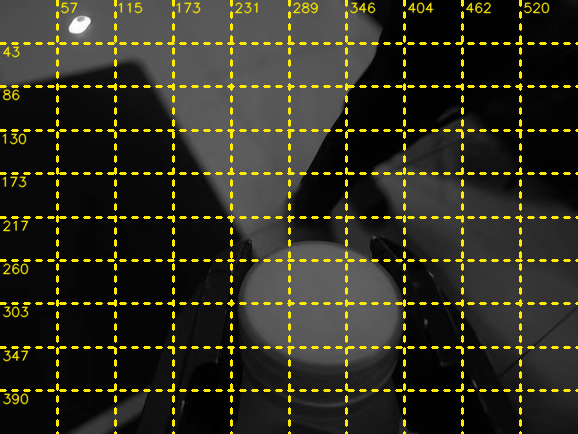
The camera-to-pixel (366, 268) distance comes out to 0.079 meters.
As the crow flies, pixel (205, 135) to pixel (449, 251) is 0.594 meters.
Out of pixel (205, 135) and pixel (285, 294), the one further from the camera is pixel (205, 135).
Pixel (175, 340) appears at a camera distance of 0.069 meters.
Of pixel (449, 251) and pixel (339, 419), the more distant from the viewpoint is pixel (449, 251).
